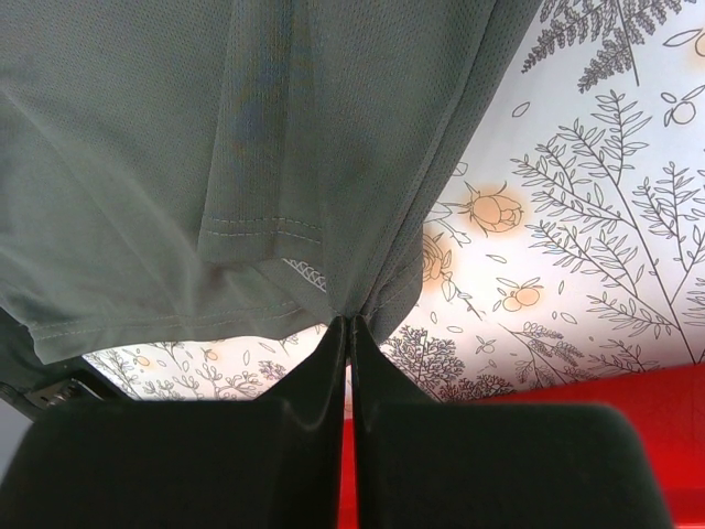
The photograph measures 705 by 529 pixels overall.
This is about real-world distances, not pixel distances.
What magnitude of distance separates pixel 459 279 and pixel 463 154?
0.210 feet

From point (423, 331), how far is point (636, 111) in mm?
124

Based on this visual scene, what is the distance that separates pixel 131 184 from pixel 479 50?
0.146 metres

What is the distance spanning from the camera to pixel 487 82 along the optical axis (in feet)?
0.424

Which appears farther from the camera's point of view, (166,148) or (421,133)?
(166,148)

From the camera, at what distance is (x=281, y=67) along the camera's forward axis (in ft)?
0.470

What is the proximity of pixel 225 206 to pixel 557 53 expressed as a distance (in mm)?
126

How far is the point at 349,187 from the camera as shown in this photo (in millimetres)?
159

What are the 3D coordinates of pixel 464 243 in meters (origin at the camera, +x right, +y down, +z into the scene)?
(0.046, -0.011, 0.178)

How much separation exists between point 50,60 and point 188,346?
160 millimetres

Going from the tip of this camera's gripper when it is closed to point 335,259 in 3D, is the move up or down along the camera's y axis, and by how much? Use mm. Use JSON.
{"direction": "up", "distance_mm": 23}

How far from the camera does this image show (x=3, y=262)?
0.235 metres

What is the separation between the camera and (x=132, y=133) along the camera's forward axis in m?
0.173

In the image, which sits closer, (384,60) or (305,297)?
(384,60)

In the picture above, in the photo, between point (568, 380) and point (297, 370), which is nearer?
point (297, 370)

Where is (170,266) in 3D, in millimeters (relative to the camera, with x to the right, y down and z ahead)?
(-89, -2, 211)

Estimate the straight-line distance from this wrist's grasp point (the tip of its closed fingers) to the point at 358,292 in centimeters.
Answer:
1.3

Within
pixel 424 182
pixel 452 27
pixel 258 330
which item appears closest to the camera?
pixel 452 27

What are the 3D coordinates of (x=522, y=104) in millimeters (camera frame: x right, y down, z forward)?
(56, -55, 142)

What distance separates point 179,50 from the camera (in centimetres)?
15.1

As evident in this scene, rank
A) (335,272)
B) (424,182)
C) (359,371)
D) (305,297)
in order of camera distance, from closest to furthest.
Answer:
1. (359,371)
2. (424,182)
3. (335,272)
4. (305,297)

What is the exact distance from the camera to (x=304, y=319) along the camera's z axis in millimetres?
209

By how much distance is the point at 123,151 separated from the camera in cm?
17.6

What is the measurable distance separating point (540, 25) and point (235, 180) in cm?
11.4

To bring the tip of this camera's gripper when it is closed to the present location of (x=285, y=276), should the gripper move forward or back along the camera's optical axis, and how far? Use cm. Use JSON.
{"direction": "forward", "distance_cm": 4.6}

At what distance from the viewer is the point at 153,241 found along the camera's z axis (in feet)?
0.668

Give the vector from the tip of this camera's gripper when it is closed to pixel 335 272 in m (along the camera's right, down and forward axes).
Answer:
(-0.005, -0.018, 0.019)
